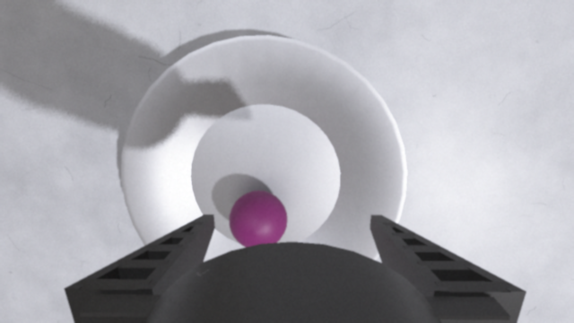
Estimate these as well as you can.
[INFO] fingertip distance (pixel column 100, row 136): 17.5cm
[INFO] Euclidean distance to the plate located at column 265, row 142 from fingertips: 10.2cm
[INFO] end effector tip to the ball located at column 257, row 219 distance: 7.0cm
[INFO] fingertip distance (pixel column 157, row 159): 13.0cm
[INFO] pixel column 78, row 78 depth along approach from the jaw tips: 10.8cm
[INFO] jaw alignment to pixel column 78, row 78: 14.9cm to the left, then 5.0cm up
